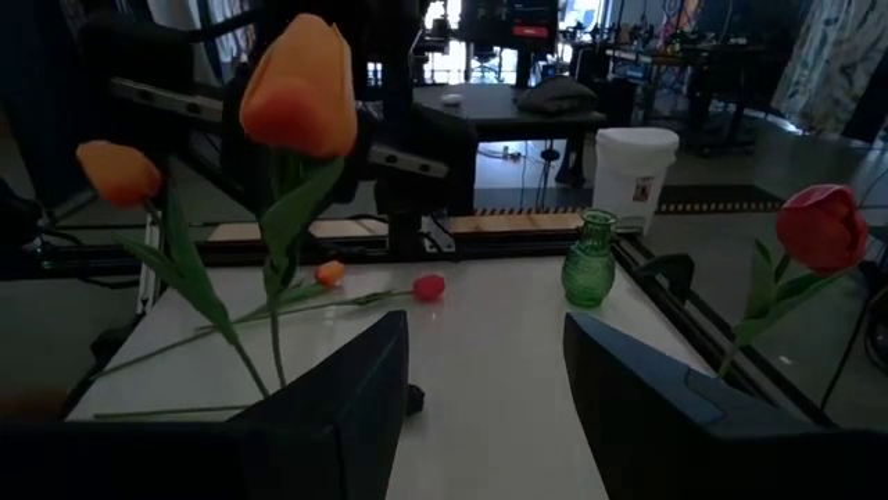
- Would moving the gripper 0.98 inches in its pointing direction leave it still before the orange tulip at pixel <297, 104>?
a: No
b: Yes
- b: Yes
- How far must I translate sideways so my jaws align with the red flower at pixel <822, 224>?
a: right by 6.1 inches
b: left by 6.1 inches
- a: right by 6.1 inches
- Q: lateral offset of the orange tulip at pixel <297, 104> from the end effector's fingertips.
a: right by 2.1 inches
b: left by 2.1 inches
- b: left by 2.1 inches
- Distance of the red flower at pixel <822, 224> from the lens?
a: 3.9 inches
b: 7.8 inches
- b: 7.8 inches
